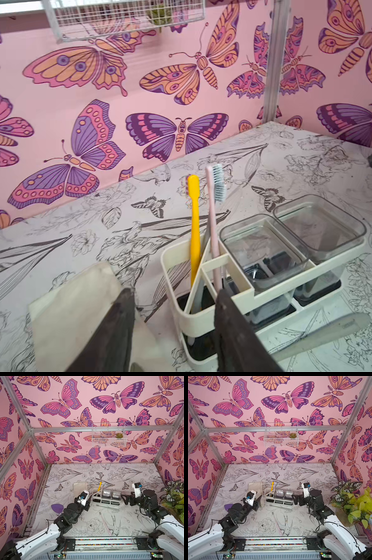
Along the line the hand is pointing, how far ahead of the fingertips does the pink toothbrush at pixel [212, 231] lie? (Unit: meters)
About 0.127 m.

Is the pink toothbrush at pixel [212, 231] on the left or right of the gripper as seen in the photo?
Right.

